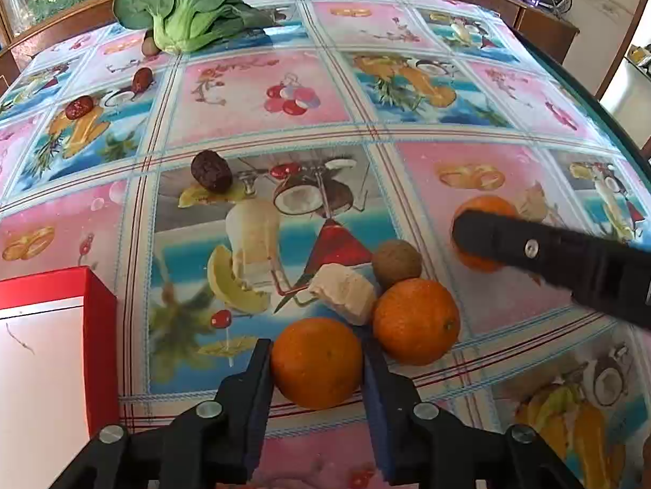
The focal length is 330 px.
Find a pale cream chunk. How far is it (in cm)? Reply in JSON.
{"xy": [344, 292], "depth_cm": 12.1}
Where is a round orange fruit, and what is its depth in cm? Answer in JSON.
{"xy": [316, 362], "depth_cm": 10.0}
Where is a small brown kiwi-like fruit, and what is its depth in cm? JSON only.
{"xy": [396, 262], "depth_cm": 13.0}
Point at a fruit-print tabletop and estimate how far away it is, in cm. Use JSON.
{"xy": [260, 91], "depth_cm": 21.9}
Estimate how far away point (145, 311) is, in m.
0.14
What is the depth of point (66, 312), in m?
0.13
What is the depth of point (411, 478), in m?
0.06
